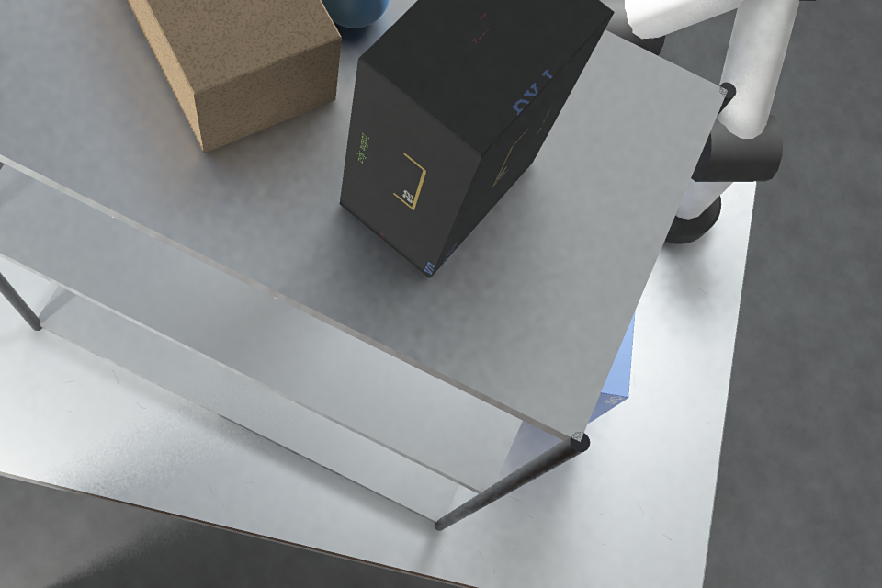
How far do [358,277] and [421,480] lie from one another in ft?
1.743

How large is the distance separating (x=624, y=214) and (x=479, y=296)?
102mm

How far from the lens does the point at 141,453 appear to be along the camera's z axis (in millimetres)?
1030

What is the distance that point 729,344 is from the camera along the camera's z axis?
1.158 meters

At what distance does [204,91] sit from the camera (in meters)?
0.504

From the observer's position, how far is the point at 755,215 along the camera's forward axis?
6.497ft

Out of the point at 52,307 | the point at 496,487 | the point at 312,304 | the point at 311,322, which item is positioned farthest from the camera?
the point at 52,307

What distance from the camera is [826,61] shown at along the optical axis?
2.113 metres

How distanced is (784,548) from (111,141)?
1551 mm

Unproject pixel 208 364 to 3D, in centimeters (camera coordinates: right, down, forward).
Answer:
(-24.1, 7.3, 105.3)

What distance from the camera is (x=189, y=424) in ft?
3.428

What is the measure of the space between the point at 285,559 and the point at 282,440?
0.691 metres

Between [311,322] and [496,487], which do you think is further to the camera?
[311,322]

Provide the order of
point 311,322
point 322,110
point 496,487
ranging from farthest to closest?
point 311,322 → point 496,487 → point 322,110

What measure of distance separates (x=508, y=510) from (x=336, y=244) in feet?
1.898

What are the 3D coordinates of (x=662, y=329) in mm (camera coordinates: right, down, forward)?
(251, 40, 1152)

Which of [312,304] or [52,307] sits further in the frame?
[52,307]

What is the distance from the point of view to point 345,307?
0.552 m

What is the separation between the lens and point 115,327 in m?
1.051

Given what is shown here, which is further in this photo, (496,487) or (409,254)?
(496,487)

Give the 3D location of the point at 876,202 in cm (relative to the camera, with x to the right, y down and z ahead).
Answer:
(86.8, -18.2, 202.9)

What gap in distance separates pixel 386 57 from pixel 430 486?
2.275 ft

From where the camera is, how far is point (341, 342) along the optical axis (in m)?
0.813
